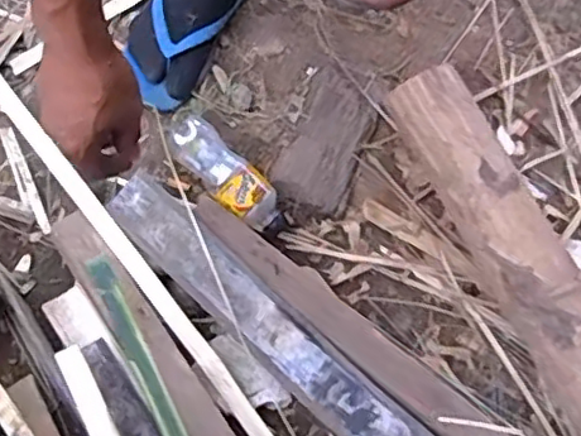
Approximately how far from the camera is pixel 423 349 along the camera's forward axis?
3.003 feet

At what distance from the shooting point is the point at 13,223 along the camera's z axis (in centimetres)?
83.5

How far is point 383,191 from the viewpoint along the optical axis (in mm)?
951

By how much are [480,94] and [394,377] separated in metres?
0.39

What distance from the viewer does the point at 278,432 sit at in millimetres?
851

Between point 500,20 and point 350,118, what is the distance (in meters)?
0.27

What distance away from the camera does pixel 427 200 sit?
95.9 cm

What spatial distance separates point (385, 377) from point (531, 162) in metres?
0.36

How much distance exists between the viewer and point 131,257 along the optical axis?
799 millimetres

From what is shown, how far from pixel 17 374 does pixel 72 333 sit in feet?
0.34

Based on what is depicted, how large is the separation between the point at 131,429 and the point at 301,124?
411 millimetres

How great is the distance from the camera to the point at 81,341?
0.77 meters

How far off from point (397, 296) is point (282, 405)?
7.64 inches

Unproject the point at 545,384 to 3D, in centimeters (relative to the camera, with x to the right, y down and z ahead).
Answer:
(27.8, 18.6, 92.5)

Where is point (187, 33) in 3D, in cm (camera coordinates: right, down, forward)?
(-12.7, -22.5, 87.0)

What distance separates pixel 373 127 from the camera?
3.111 feet

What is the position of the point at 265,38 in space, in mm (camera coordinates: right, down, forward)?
(-35, -234, 948)

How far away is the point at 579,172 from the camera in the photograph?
1014mm
